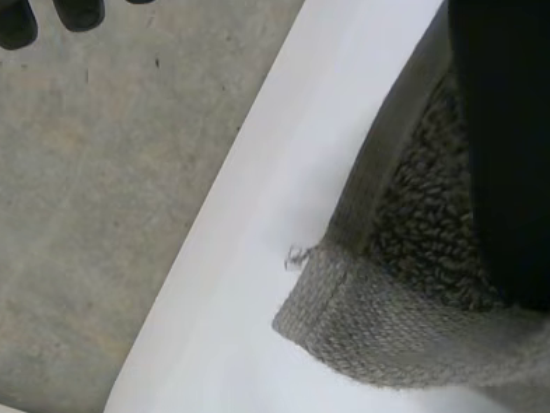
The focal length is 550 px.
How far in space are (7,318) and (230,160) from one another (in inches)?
10.29

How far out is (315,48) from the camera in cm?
43.5

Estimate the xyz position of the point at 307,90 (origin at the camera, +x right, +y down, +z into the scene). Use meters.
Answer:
(0.023, -0.086, 0.407)

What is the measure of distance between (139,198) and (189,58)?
0.14 m

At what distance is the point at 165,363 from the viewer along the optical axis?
42.3cm

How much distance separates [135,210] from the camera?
529 mm

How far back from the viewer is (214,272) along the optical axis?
0.41 metres

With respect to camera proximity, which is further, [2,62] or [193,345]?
[2,62]

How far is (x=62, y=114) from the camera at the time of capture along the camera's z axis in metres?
0.49

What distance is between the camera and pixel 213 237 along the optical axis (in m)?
0.46

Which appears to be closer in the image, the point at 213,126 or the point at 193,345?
the point at 193,345

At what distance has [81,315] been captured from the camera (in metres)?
0.53

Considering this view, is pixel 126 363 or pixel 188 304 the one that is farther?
pixel 126 363

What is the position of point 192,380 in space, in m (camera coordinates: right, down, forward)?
(-0.054, 0.112, 0.357)

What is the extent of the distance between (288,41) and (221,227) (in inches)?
7.72

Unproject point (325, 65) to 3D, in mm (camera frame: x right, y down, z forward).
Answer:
(36, -102, 394)

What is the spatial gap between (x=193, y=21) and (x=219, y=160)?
0.13 meters

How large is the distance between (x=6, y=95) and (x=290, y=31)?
0.889 feet

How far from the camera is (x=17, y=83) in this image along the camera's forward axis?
0.48m

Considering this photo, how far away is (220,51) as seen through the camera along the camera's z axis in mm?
523

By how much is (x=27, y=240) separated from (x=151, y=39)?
0.22 m
